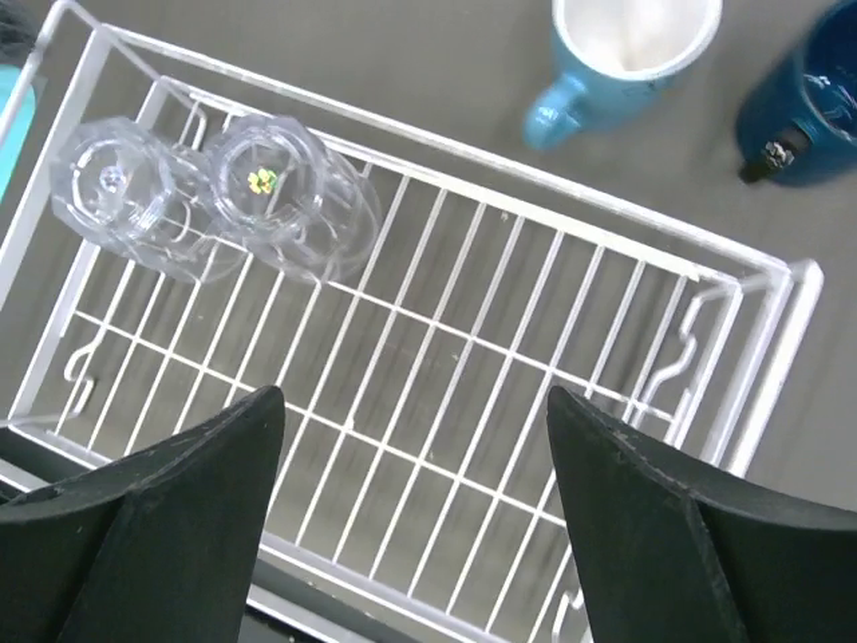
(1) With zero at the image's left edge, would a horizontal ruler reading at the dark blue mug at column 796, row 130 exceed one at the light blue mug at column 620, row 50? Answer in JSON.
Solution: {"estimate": "yes"}
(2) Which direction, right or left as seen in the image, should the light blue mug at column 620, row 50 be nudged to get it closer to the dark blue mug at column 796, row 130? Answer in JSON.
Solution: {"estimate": "right"}
